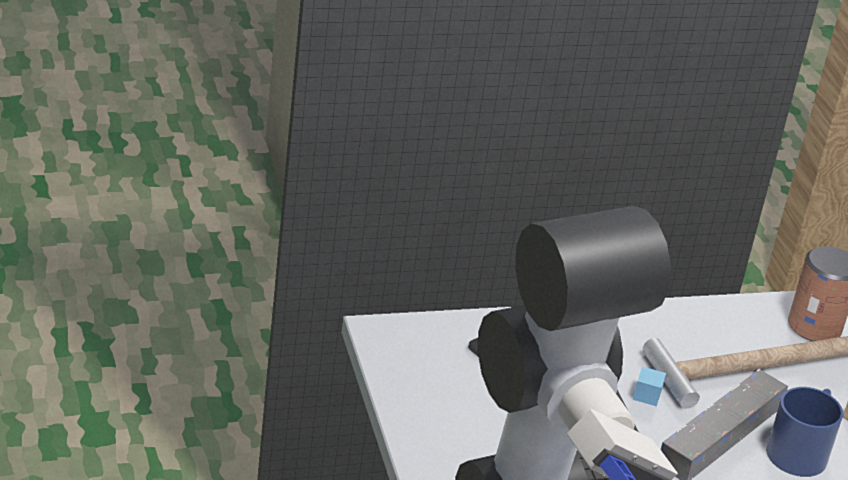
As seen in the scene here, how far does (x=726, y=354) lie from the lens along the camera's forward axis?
7.837 feet

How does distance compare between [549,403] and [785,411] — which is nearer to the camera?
[549,403]

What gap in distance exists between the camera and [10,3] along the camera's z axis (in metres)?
4.41

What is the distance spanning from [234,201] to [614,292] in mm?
2211

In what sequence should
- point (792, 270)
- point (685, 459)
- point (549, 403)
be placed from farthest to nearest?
point (792, 270) → point (685, 459) → point (549, 403)

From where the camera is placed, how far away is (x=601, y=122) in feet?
9.00

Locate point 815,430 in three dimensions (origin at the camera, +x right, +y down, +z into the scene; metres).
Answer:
(0.463, 0.225, 2.204)

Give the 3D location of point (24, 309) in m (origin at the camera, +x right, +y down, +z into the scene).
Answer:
(-0.747, 0.130, 3.485)

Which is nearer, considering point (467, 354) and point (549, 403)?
point (549, 403)

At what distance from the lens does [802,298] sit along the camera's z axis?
2.45m

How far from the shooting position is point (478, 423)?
2.26 metres

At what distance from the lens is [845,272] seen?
95.19 inches

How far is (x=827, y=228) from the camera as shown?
369.9 cm

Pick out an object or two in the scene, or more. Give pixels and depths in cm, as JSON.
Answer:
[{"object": "cube", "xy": [649, 386], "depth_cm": 230.9}, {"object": "can", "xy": [821, 295], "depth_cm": 242.7}]

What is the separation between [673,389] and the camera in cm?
233.0

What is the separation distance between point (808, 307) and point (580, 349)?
75.5 cm

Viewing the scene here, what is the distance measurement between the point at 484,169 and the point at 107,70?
1704 millimetres

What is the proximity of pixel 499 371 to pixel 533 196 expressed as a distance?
38.19 inches
